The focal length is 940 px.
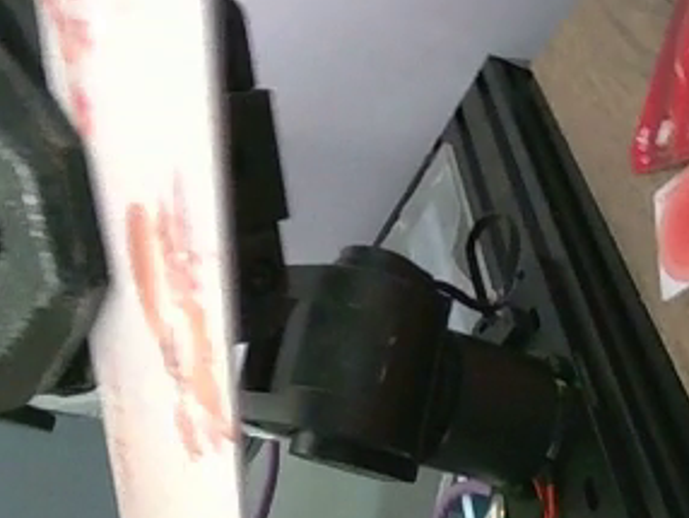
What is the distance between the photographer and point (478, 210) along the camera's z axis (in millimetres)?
592

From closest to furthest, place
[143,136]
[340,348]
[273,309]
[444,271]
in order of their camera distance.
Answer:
1. [143,136]
2. [273,309]
3. [340,348]
4. [444,271]

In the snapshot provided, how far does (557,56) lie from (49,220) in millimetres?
503

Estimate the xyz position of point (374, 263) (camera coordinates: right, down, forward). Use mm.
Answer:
(12, 2, 380)

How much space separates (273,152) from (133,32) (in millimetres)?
131

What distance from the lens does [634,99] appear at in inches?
18.26

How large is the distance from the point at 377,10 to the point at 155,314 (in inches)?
22.71

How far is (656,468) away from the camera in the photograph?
0.359 metres

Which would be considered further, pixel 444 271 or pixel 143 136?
pixel 444 271

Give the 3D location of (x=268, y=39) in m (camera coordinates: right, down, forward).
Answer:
(-0.051, -0.147, 0.648)

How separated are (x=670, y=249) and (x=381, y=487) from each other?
10.80 inches

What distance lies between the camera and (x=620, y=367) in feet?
1.322

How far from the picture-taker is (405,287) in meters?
0.372

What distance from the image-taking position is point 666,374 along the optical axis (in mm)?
381

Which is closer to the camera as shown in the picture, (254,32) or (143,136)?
(143,136)

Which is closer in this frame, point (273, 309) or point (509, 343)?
point (273, 309)

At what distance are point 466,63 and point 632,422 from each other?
350mm

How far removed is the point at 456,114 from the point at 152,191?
2.025 ft

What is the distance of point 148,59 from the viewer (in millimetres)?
71

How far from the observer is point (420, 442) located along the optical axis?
0.380 meters

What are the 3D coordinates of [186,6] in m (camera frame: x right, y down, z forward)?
(-0.010, -0.016, 0.062)

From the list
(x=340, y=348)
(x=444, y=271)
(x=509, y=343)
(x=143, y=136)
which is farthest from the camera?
(x=444, y=271)

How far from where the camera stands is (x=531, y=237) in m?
0.510
